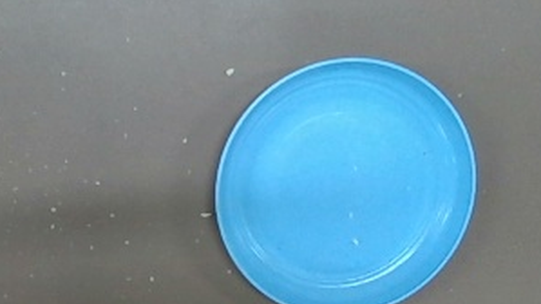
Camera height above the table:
544 millimeters
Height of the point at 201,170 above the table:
0 millimeters
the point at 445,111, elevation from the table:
22 millimeters
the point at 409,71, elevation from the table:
27 millimeters
